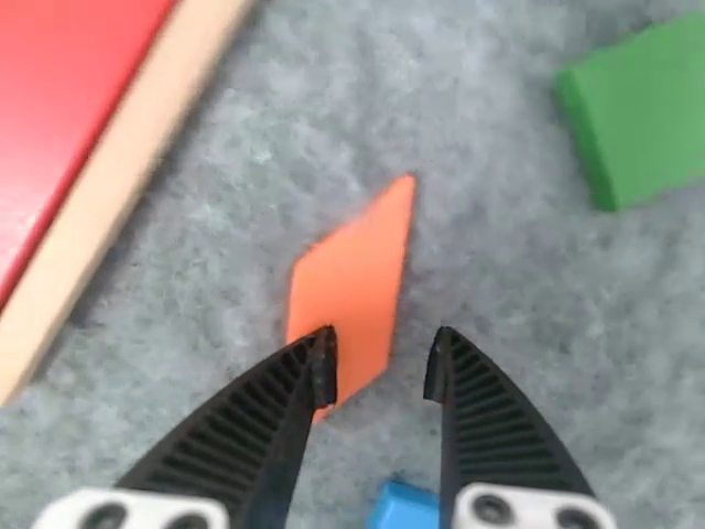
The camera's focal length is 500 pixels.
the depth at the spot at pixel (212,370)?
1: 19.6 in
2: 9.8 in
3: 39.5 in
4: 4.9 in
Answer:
4
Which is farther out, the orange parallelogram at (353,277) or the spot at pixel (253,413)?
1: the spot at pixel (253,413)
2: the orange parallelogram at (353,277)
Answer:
2
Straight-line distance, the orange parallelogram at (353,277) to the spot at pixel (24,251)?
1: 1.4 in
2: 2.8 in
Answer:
2
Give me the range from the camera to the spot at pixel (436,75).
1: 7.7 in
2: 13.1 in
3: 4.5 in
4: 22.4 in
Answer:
3
